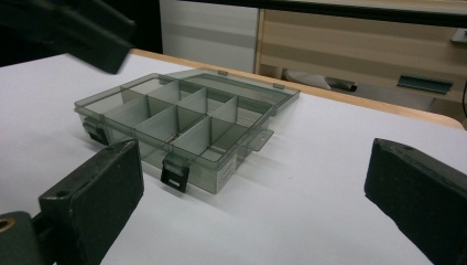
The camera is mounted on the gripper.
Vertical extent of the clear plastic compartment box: 1.7 inches
